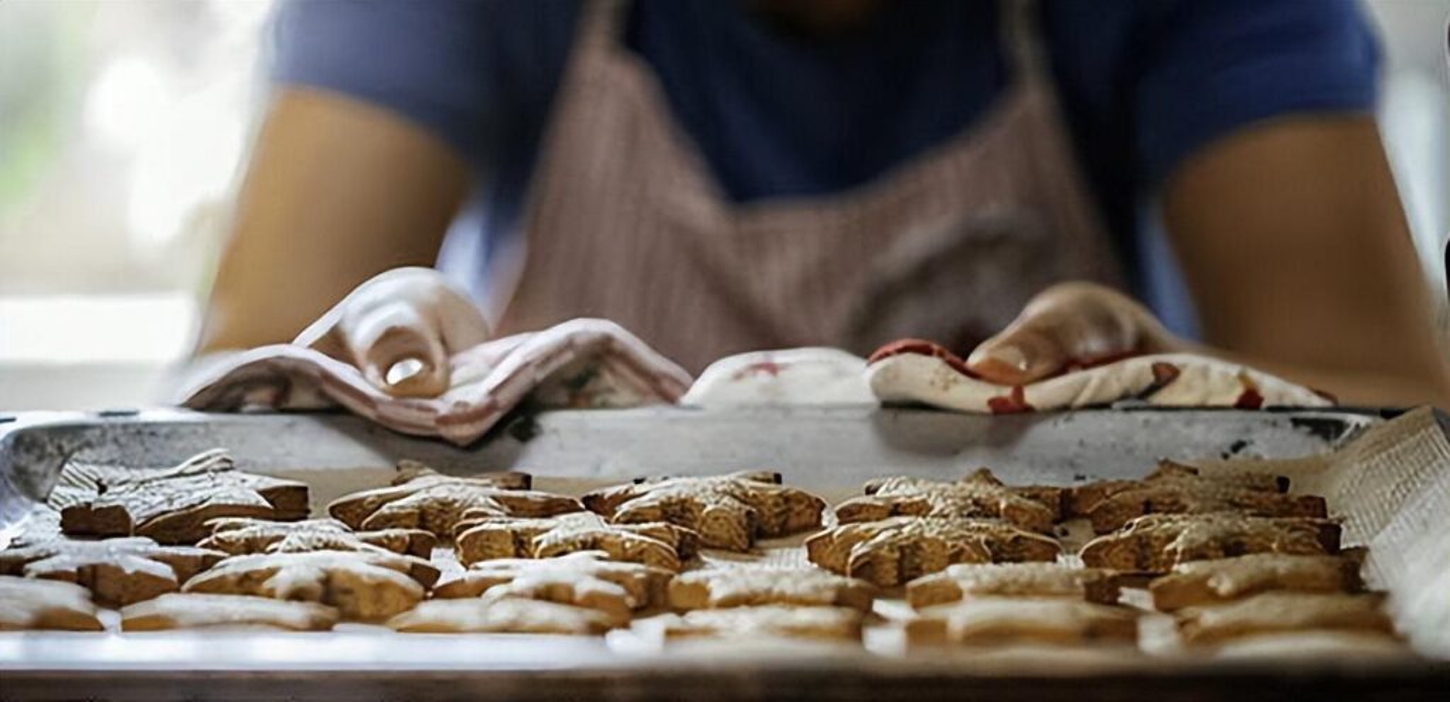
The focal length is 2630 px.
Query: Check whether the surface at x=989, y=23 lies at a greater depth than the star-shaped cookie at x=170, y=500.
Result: Yes
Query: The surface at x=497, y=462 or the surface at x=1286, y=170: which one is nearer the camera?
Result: surface at x=497, y=462
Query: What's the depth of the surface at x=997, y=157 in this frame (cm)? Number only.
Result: 112.9
